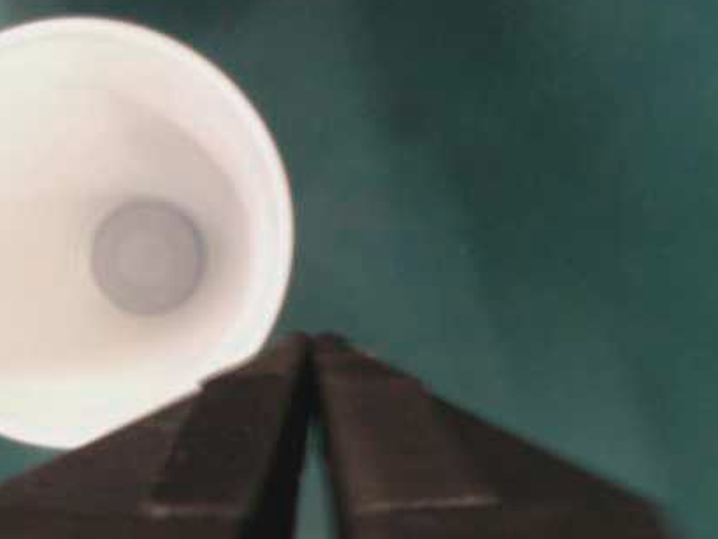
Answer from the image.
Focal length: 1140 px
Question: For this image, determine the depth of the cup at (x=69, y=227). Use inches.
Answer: 10.9in

